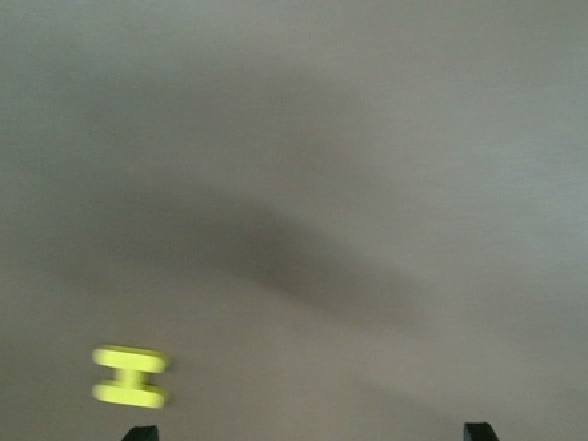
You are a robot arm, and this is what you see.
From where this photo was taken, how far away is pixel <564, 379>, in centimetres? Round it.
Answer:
25 cm
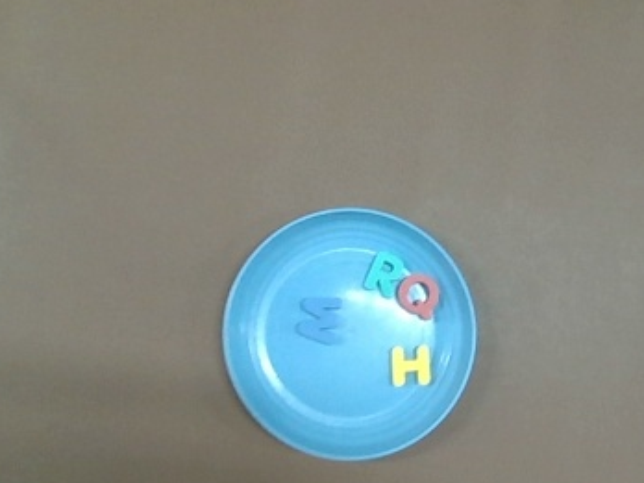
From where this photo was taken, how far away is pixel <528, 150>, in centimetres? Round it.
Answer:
59 cm
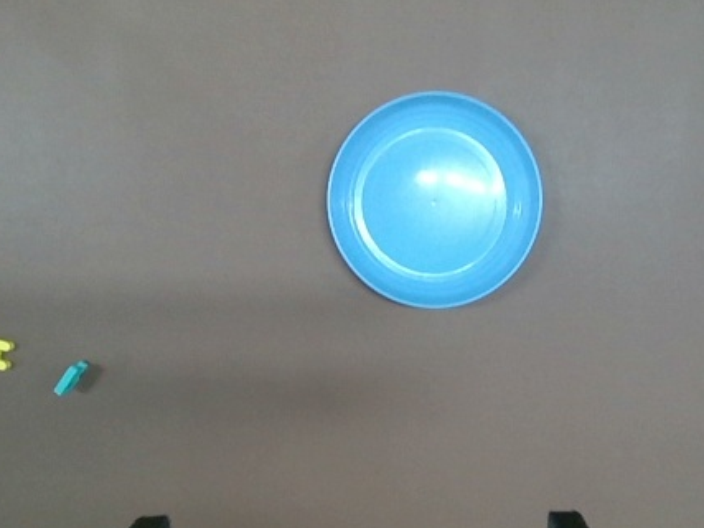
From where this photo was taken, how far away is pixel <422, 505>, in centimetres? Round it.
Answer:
63 cm
